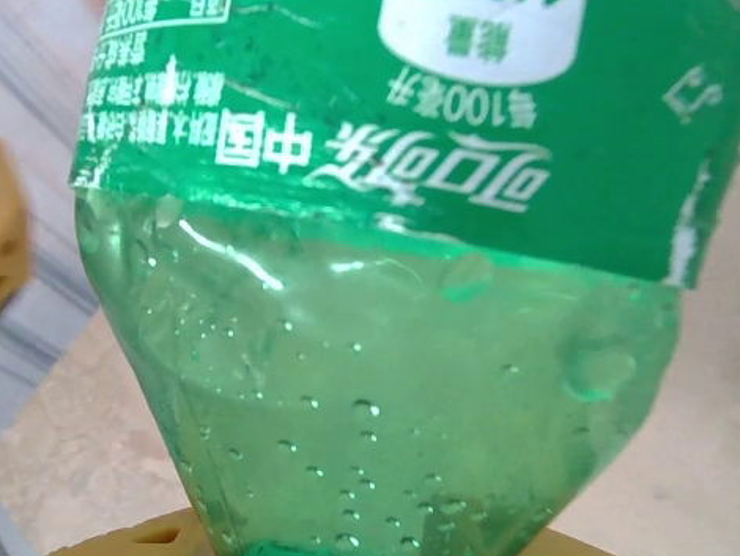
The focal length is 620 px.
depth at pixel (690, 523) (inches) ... 12
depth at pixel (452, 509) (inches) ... 2
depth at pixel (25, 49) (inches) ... 21
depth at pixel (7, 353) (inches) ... 23
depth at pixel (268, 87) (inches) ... 2
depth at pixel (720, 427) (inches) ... 13
